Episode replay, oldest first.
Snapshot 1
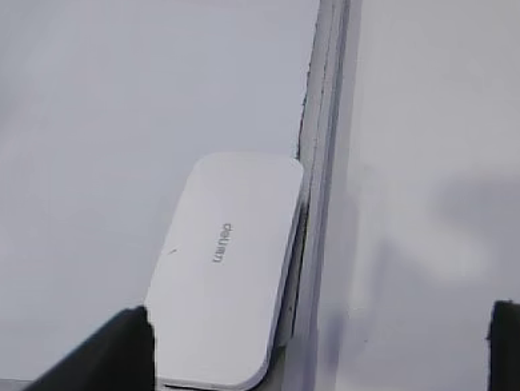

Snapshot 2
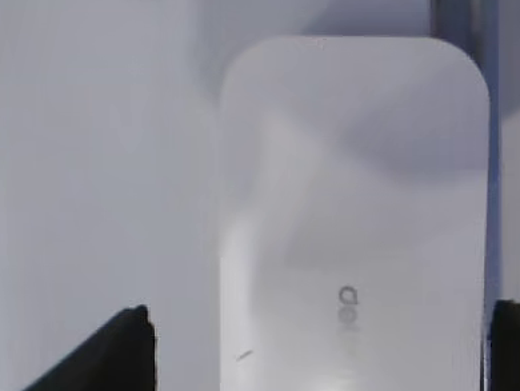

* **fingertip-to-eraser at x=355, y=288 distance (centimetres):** 3.0
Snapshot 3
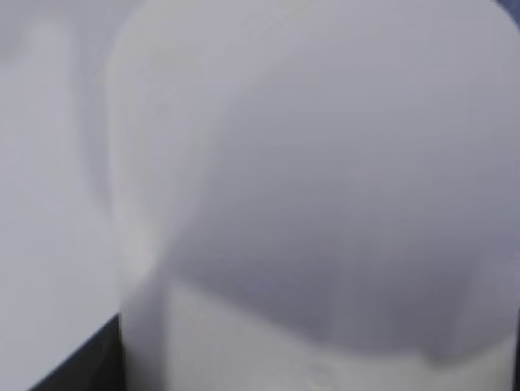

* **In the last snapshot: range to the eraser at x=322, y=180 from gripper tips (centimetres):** 3.9
